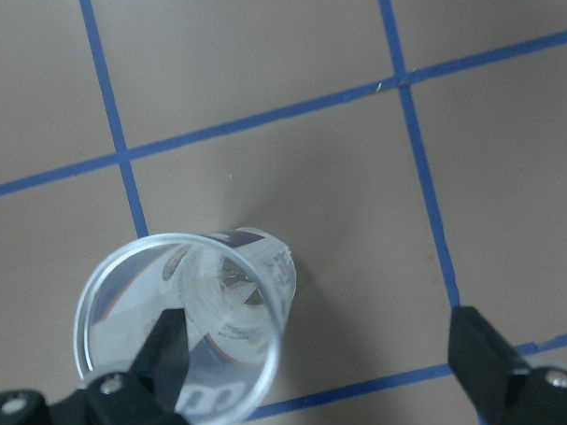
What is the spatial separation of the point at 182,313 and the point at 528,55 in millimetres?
375

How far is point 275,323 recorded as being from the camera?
20.5 cm

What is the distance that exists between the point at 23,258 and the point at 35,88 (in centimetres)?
15.2

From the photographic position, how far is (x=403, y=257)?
1.192ft

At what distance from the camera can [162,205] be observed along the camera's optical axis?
37.4 cm

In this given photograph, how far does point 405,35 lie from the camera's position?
37.9 centimetres

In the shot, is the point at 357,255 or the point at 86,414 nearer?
the point at 86,414

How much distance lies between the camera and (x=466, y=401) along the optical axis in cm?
35.2

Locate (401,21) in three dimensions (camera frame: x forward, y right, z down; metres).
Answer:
(0.379, 0.103, -0.167)

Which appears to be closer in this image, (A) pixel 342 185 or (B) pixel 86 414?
(B) pixel 86 414

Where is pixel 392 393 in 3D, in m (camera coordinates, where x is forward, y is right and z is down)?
(0.355, 0.090, 0.149)

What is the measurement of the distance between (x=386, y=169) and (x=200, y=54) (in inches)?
7.53

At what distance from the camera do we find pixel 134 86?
0.384m

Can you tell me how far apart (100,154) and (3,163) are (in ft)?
0.292

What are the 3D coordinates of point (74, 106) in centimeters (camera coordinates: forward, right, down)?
(38.5, -18.6, -9.5)

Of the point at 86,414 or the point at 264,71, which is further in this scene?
the point at 264,71

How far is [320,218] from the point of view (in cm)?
36.8

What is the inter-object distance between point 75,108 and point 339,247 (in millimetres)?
264

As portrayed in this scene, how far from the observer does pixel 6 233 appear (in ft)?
1.237

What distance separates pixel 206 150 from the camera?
1.235ft

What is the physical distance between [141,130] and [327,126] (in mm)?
163
